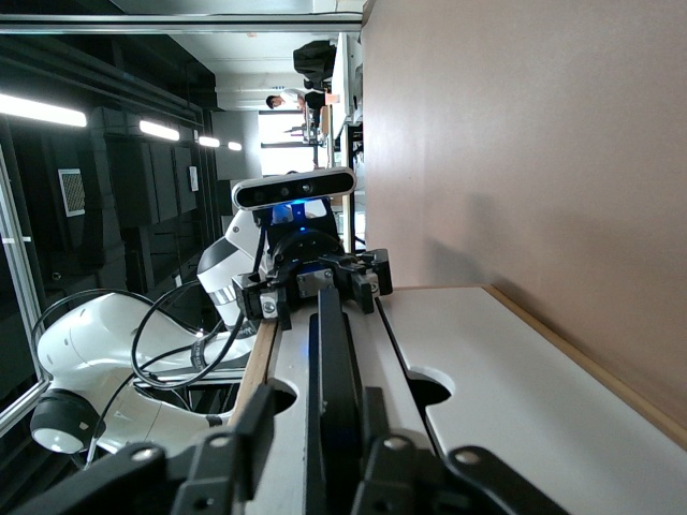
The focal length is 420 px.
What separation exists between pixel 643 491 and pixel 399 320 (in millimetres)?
172

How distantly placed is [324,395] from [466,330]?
0.15m

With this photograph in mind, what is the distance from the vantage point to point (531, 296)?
1.062 ft

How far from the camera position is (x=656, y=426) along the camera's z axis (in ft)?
0.58

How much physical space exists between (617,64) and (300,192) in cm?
22.9

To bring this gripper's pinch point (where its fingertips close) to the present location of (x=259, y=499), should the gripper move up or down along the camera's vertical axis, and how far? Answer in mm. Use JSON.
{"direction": "down", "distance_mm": 25}

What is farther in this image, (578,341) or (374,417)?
(578,341)

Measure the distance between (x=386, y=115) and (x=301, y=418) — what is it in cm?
82.9

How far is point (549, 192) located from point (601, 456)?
0.19 m

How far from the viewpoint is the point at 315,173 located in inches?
13.77

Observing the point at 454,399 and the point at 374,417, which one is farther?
the point at 454,399

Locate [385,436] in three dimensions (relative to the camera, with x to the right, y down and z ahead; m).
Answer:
(0.012, 0.052, 0.122)

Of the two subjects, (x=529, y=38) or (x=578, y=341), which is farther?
(x=529, y=38)

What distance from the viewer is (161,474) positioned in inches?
4.31

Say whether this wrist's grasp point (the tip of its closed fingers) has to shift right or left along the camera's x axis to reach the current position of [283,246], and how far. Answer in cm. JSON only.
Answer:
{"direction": "left", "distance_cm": 4.2}

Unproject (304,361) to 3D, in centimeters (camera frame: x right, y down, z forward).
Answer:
(-2.4, 5.9, 24.1)

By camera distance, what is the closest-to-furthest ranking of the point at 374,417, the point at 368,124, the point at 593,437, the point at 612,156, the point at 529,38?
the point at 374,417
the point at 593,437
the point at 612,156
the point at 529,38
the point at 368,124

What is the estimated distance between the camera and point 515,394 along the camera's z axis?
199 millimetres

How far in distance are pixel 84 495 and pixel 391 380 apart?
14.6 cm

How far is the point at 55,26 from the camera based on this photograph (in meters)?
1.16

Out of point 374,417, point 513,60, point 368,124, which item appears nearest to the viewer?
point 374,417

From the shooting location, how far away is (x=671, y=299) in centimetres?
19.3

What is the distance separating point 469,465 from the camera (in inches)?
4.17

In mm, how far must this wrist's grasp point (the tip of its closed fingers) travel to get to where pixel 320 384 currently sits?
13

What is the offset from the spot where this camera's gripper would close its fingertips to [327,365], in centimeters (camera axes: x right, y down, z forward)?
(0.3, -1.6, 0.7)

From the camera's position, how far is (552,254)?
29.2cm

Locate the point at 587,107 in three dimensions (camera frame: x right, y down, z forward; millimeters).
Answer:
(144, -91, 246)
